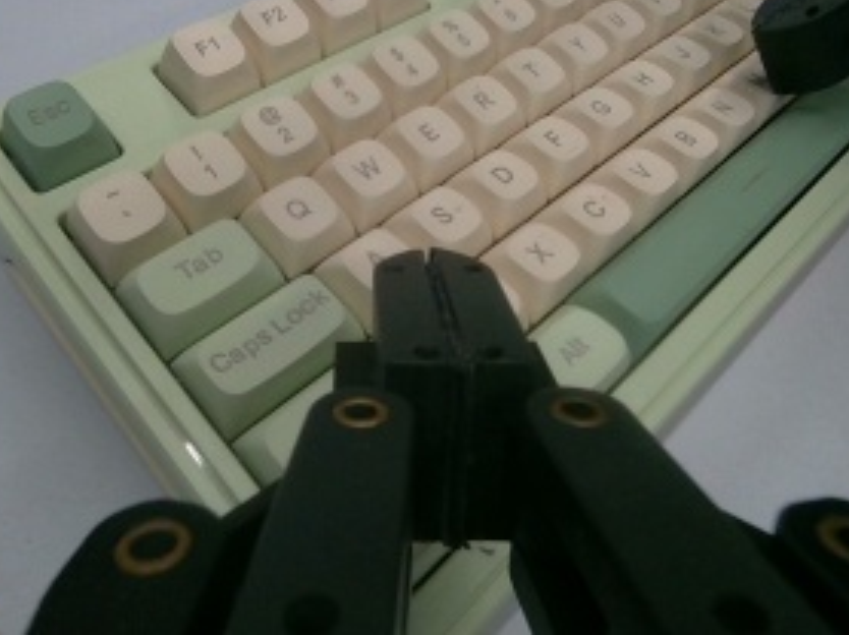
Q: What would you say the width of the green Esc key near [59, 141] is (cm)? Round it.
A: 2 cm.
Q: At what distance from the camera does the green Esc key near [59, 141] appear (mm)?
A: 131 mm.
